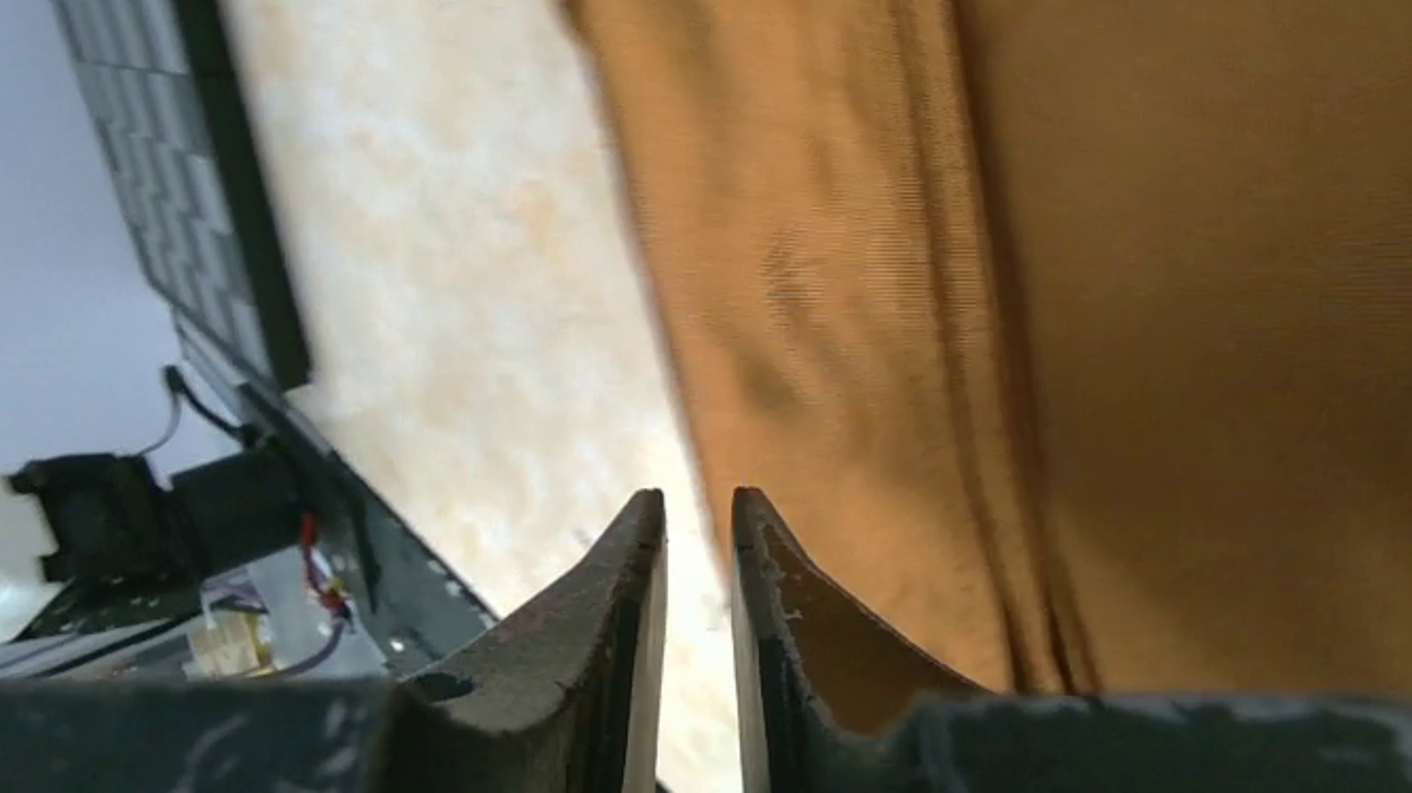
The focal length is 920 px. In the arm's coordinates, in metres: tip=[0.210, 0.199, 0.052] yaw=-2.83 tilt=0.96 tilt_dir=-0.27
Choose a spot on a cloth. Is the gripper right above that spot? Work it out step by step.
Cloth: at (1123, 151)
Where the gripper would land: (849, 443)
Error right in the image ≈ 0.043 m
Error up in the image ≈ 0.059 m
Image right, in the arm's axes = (cos(yaw), sin(yaw)) = (cos(-2.83), sin(-2.83)) = (-0.952, -0.307)
Image up, in the arm's axes = (-sin(yaw), cos(yaw)) = (0.307, -0.952)
Move = error right × image right + error up × image up = 0.043 × (-0.952, -0.307) + 0.059 × (0.307, -0.952) = (-0.023, -0.069) m
Goal = tip + move = (0.210, 0.199) + (-0.023, -0.069) = (0.187, 0.130) m
Length of the move = √((-0.023)² + (-0.069)²) = 0.073 m
Lined up (within 0.02 m)? 0.073 ≥ 0.02, so no
